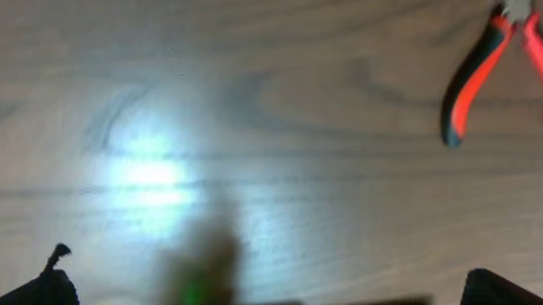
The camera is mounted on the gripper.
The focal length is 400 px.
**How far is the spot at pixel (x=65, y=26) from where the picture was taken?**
23.0 centimetres

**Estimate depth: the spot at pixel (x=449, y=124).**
25.3 centimetres

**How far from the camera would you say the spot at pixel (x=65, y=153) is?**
26.1 centimetres

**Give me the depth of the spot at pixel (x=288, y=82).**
25.0 centimetres

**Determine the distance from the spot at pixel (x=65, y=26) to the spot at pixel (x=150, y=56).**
5.0 centimetres

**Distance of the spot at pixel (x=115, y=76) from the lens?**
24.3 centimetres

